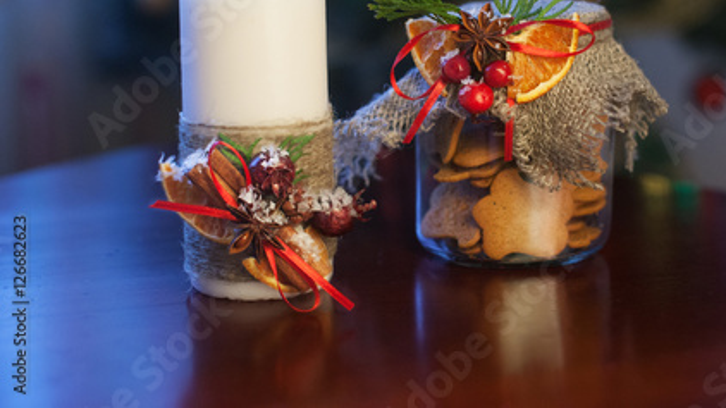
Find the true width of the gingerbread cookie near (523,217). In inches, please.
1.9 in

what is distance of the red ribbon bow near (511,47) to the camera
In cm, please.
73.4 cm

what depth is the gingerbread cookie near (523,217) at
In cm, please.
75.1 cm

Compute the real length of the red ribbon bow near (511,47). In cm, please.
11.0 cm

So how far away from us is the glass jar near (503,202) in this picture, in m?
0.750 m

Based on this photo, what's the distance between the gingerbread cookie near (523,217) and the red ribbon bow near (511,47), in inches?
3.4 in

